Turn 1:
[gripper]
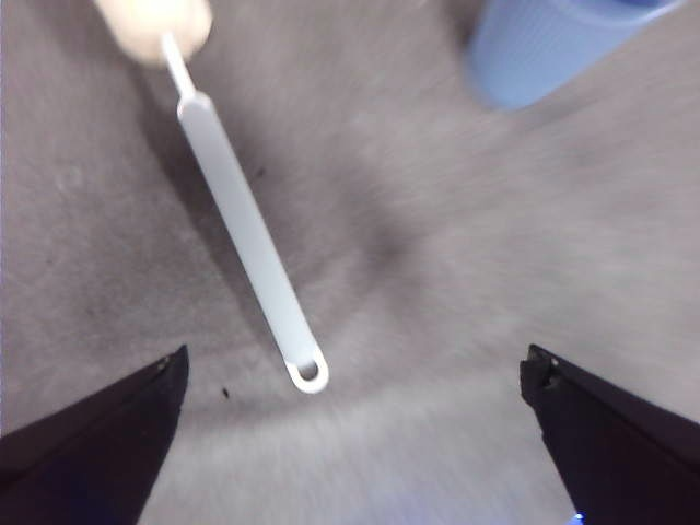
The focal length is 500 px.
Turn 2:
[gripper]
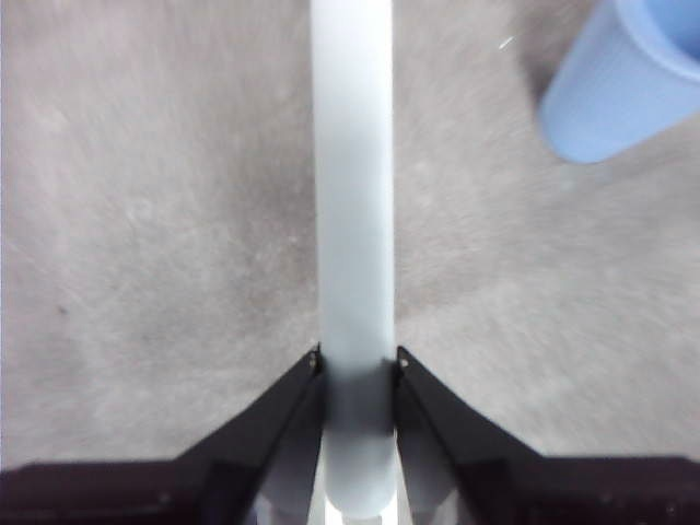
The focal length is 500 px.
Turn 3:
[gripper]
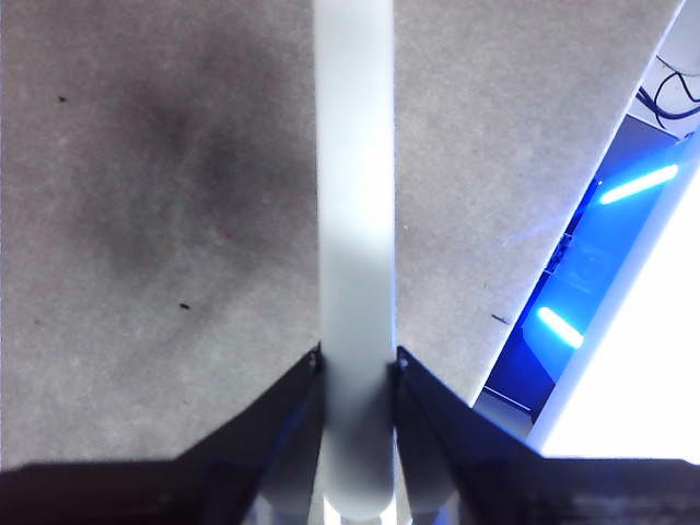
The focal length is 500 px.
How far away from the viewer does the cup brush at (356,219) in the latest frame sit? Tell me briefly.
That's 4.3 in.

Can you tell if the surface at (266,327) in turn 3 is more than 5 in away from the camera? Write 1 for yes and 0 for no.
1

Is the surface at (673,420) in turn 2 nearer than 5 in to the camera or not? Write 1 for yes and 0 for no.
0

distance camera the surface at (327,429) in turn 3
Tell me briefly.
I'd say 4.6 in.

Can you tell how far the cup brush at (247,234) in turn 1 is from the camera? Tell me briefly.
Depth: 10.2 in.

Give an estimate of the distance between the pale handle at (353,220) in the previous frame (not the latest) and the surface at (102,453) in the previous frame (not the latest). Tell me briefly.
~8.4 in

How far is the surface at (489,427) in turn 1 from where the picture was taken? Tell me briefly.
Maybe 10.8 in.

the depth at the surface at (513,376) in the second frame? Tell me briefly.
The depth is 10.8 in.

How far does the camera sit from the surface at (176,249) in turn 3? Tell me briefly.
Around 9.8 in.

